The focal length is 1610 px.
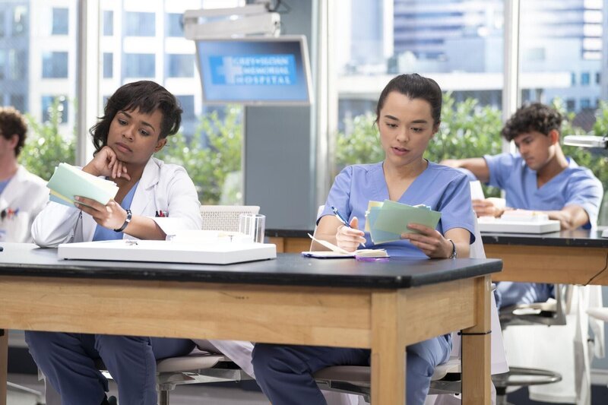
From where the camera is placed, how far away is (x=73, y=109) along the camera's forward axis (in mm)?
9851

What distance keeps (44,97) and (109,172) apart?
5058 mm

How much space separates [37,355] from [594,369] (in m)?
4.29

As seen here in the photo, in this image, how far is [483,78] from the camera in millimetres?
8757

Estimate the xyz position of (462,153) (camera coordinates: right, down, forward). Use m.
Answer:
(0.87, -0.27, 8.83)

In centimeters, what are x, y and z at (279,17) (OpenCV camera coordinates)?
(-13, -100, 872)

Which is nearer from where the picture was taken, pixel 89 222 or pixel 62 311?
pixel 62 311

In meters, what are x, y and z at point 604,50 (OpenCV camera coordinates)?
(1.56, -0.79, 8.36)

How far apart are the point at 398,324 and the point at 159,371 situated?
131cm

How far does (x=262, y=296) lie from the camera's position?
358 cm

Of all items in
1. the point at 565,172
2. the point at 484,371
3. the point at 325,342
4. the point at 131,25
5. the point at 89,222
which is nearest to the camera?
the point at 325,342

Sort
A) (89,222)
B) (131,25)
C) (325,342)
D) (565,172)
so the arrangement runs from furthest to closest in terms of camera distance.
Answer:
(131,25), (565,172), (89,222), (325,342)

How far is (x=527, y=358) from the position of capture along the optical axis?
8.26 m

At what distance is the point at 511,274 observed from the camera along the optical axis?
6.31 metres

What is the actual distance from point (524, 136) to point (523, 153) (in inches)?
3.3

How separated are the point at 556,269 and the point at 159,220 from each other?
82.5 inches

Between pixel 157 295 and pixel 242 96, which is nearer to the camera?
pixel 157 295

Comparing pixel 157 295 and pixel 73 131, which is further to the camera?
pixel 73 131

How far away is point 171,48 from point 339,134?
120 centimetres

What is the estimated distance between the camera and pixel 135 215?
4.62 meters

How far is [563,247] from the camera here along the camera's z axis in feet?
20.2

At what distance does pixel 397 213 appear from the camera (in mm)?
3957

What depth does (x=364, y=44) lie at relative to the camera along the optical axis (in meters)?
9.12
